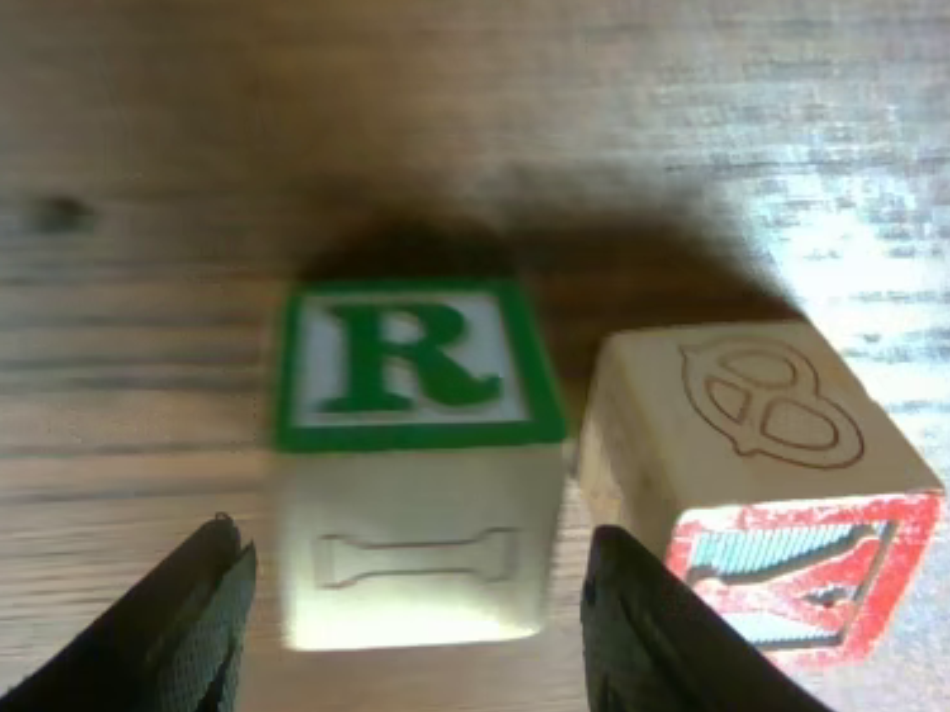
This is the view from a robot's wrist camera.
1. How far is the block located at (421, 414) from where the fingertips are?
0.026 metres
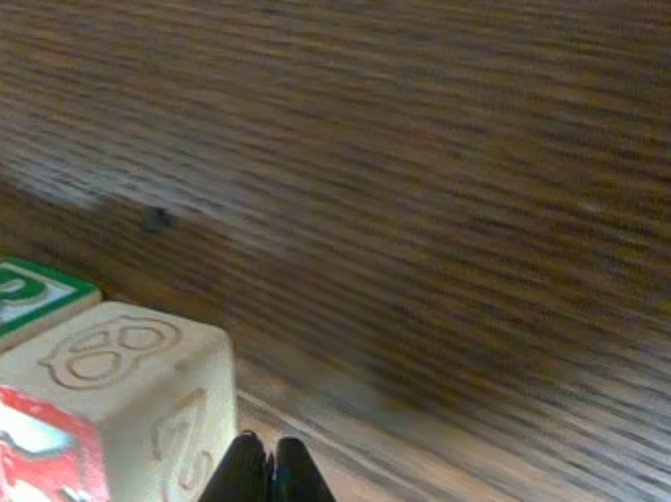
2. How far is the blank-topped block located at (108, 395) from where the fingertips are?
0.025 metres
